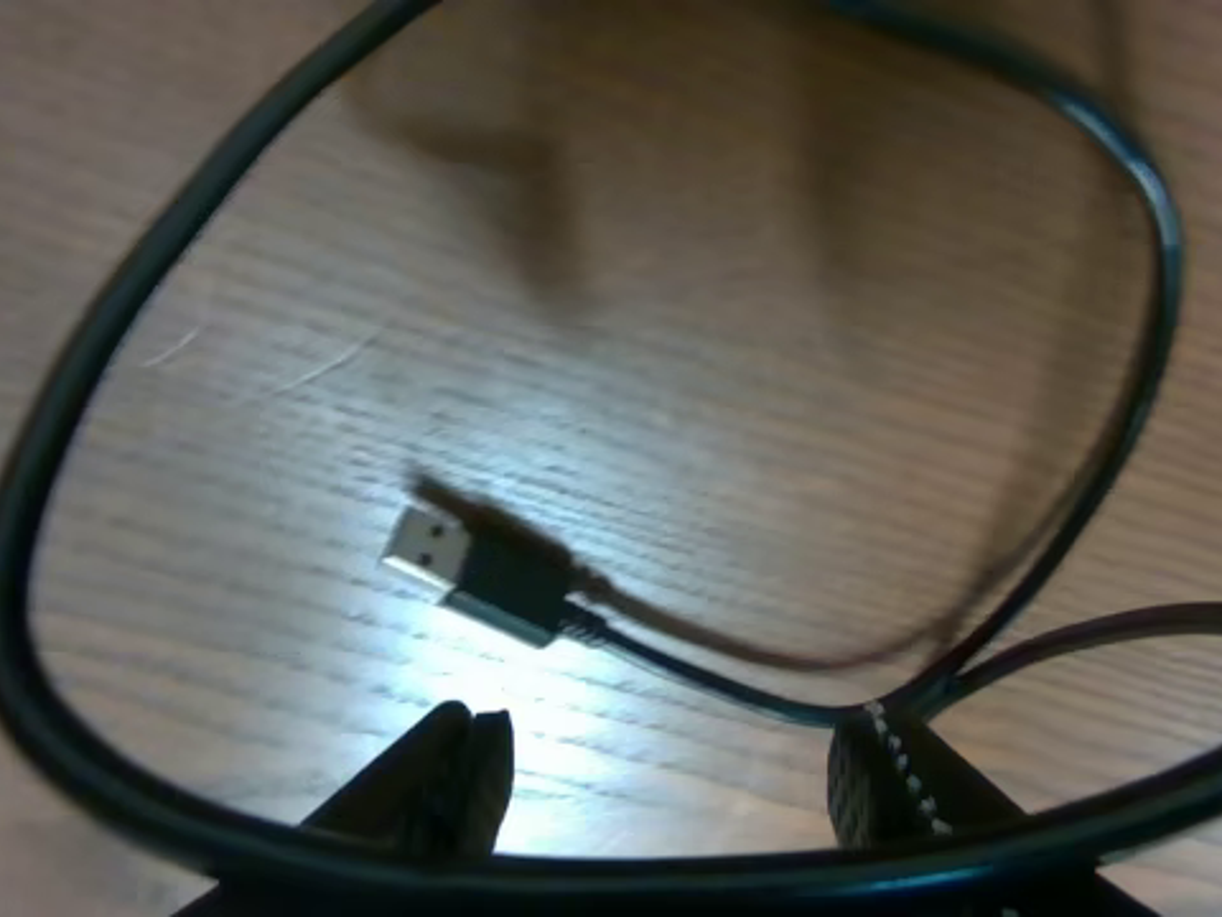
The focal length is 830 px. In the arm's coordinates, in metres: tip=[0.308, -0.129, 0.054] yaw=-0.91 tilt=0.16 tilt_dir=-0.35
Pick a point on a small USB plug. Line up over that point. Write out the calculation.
Small USB plug: pixel (500, 571)
Going straight down, the gripper lands at: (622, 516)
Error right in the picture ≈ -0.022 m
Error up in the picture ≈ -0.007 m
Picture right, in the arm's axes = (cos(yaw), sin(yaw)) = (cos(-0.91), sin(-0.91)) = (0.614, -0.790)
Picture up, in the arm's axes = (-sin(yaw), cos(yaw)) = (0.790, 0.614)
Move = error right * picture right + error up * picture up = -0.022 * (0.614, -0.790) + (-0.007) * (0.790, 0.614) = (-0.019, 0.013) m
Target = tip + move = (0.308, -0.129) + (-0.019, 0.013) = (0.289, -0.116) m
Distance to move = sqrt((-0.019)^2 + 0.013^2) = 0.023 m
Lined up already (within 0.02 m)? 0.023 >= 0.02, so no
